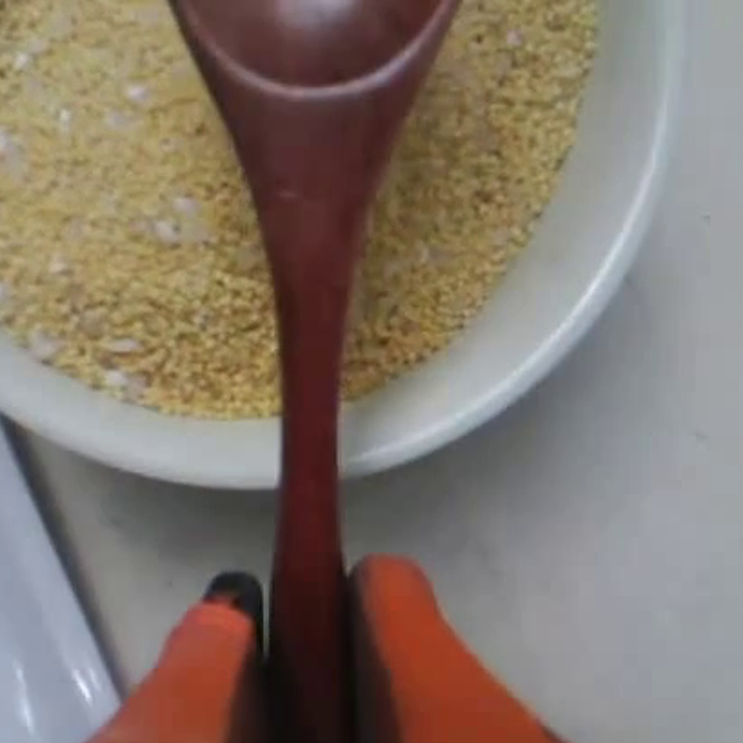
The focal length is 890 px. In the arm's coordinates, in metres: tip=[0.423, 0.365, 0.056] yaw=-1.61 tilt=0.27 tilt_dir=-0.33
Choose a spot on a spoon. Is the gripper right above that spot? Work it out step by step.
Spoon: pixel (307, 275)
Where the gripper would land: (312, 650)
Gap right in the picture ≈ -0.003 m
Gap up in the picture ≈ 0.049 m
Picture right, in the arm's axes = (cos(yaw), sin(yaw)) = (cos(-1.61), sin(-1.61)) = (-0.039, -0.999)
Picture up, in the arm's axes = (-sin(yaw), cos(yaw)) = (0.999, -0.039)
Move = gap right × picture right + gap up × picture up = -0.003 × (-0.039, -0.999) + 0.049 × (0.999, -0.039) = (0.049, 0.001) m
New position = tip + move = (0.423, 0.365) + (0.049, 0.001) = (0.472, 0.366) m
Distance to move = √(0.049² + 0.001²) = 0.049 m
Lined up (within 0.02 m)? 0.049 ≥ 0.02, so no
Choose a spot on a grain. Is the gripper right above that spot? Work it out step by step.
Grain: pixel (68, 198)
Where the gripper would land: (312, 650)
Gap right in the picture ≈ -0.037 m
Gap up in the picture ≈ 0.062 m
Picture right, in the arm's axes = (cos(yaw), sin(yaw)) = (cos(-1.61), sin(-1.61)) = (-0.039, -0.999)
Picture up, in the arm's axes = (-sin(yaw), cos(yaw)) = (0.999, -0.039)
Move = gap right × picture right + gap up × picture up = -0.037 × (-0.039, -0.999) + 0.062 × (0.999, -0.039) = (0.063, 0.035) m
New position = tip + move = (0.423, 0.365) + (0.063, 0.035) = (0.486, 0.400) m
Distance to move = √(0.063² + 0.035²) = 0.072 m
Lined up (within 0.02 m)? 0.072 ≥ 0.02, so no
